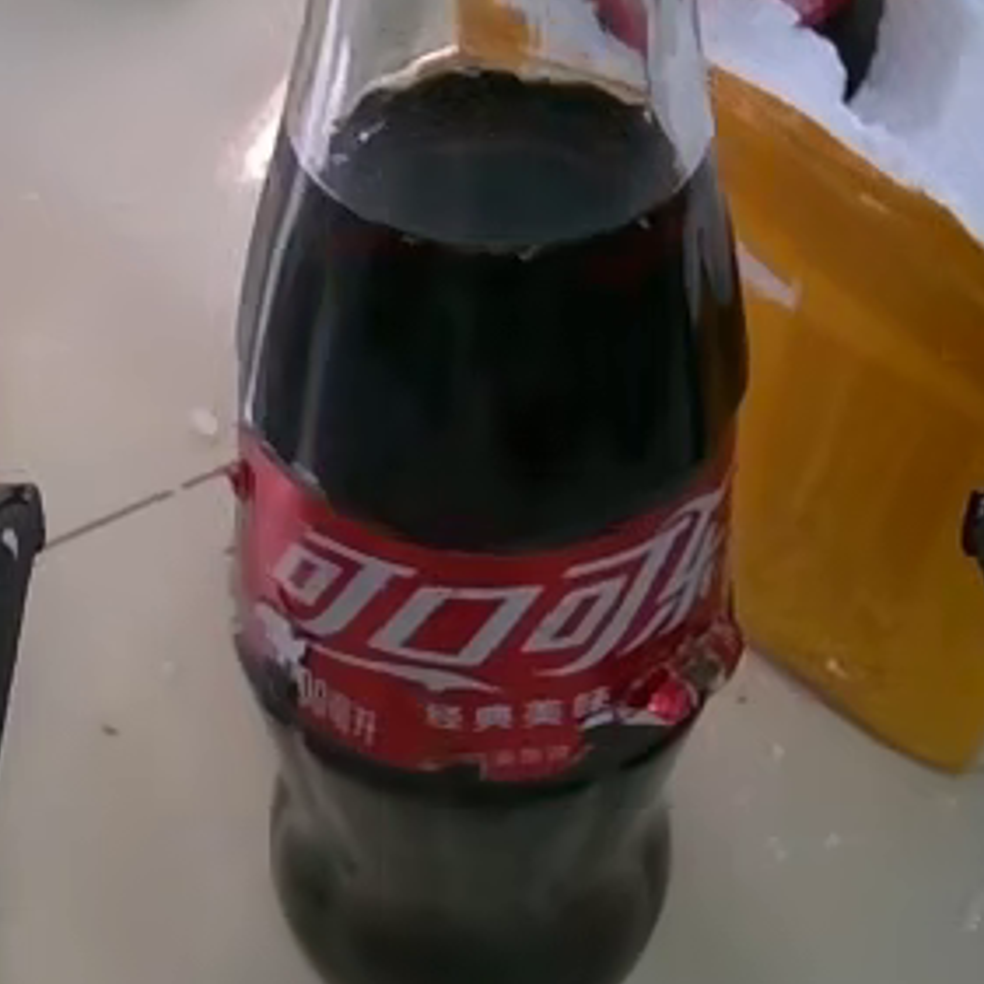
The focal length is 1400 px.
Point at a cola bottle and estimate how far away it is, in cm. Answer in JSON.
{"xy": [492, 527], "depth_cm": 12.8}
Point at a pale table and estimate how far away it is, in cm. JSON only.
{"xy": [103, 982], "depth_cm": 20.2}
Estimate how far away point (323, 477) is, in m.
0.13
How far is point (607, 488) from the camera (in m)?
0.13
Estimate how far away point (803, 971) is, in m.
0.20
